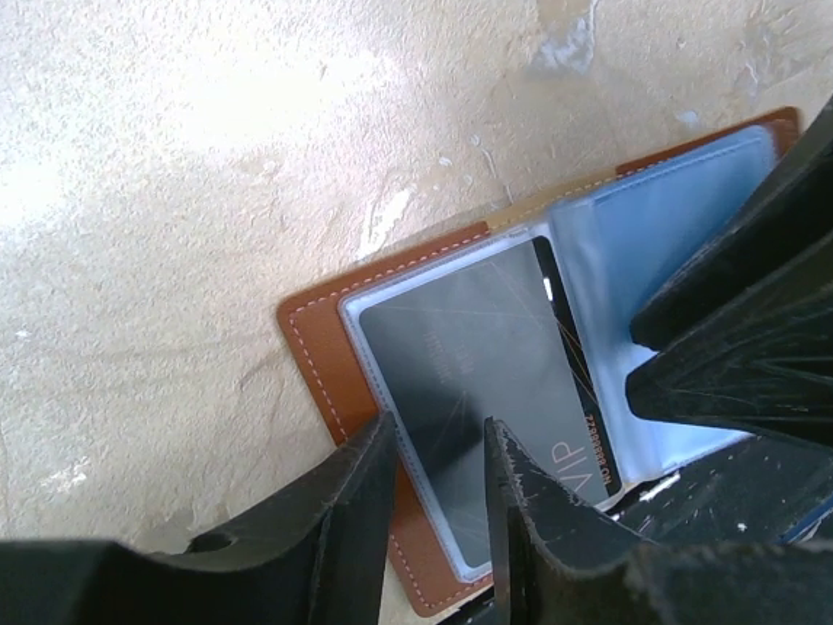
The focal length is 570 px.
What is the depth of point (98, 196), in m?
0.118
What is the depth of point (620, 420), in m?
0.176
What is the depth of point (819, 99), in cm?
19.1
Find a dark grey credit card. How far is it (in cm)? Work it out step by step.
Position in the image: (477, 345)
Endpoints: (410, 442), (586, 366)
Apparent size = sqrt((586 - 410)**2 + (442 - 366)**2) = 192 px
Real size ~ 5.6 cm
Depth = focal length * real size / apparent size = 570 * 5.6 / 192 = 16.6 cm
